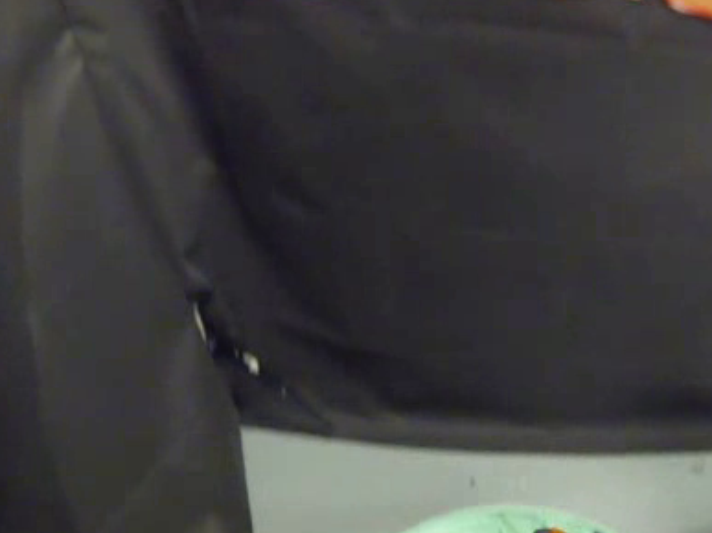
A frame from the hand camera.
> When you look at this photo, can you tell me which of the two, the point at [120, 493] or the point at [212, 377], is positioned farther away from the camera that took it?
point at [212, 377]
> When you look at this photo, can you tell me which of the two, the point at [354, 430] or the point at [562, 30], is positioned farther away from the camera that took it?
point at [354, 430]
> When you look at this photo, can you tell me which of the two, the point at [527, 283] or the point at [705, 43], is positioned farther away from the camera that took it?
point at [527, 283]
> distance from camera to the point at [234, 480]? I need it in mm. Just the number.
1163
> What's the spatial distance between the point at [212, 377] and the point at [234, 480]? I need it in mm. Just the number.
259
